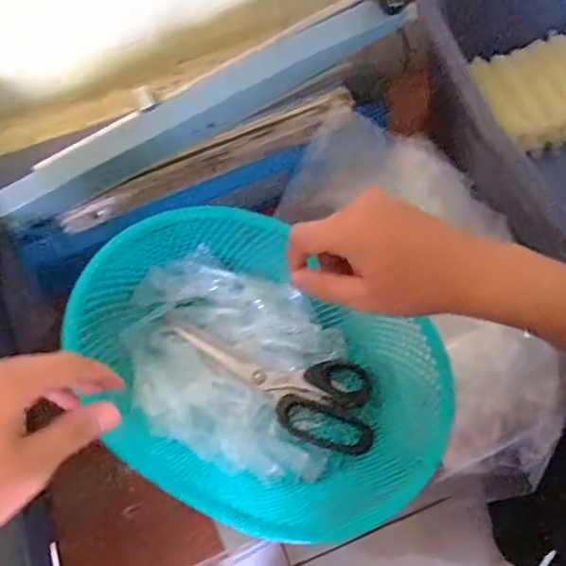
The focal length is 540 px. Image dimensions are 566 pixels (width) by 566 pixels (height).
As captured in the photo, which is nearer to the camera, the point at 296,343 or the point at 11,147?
the point at 296,343

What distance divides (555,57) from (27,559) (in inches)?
27.23

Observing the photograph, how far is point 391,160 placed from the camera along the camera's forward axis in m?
0.563

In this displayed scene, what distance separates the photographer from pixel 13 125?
590 millimetres

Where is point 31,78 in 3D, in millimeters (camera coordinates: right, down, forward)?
(-282, -230, 602)

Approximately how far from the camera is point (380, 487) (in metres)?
0.397

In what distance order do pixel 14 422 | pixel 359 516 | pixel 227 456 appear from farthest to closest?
pixel 227 456
pixel 359 516
pixel 14 422

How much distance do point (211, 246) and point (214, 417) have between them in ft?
0.513

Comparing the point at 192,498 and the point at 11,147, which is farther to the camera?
the point at 11,147

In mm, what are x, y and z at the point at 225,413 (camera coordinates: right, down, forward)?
(-51, 117, 481)

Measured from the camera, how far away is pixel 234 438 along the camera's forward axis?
46.8cm

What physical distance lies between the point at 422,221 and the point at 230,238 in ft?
0.736

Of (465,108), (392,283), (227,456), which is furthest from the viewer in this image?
(465,108)

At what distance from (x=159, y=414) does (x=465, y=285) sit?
0.288m

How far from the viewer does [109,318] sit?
0.471m

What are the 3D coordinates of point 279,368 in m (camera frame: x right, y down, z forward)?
(-0.003, 0.080, 0.502)

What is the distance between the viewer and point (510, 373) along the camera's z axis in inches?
18.29

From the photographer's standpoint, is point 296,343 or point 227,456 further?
point 296,343

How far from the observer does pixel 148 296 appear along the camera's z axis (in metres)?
0.492

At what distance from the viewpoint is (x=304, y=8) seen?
0.601m

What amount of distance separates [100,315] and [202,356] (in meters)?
0.100

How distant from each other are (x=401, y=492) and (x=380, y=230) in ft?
0.636

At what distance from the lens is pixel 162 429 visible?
0.454 metres
